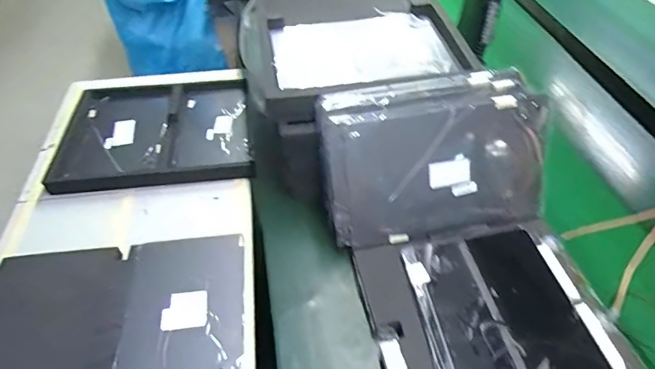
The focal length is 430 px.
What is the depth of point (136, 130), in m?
0.901
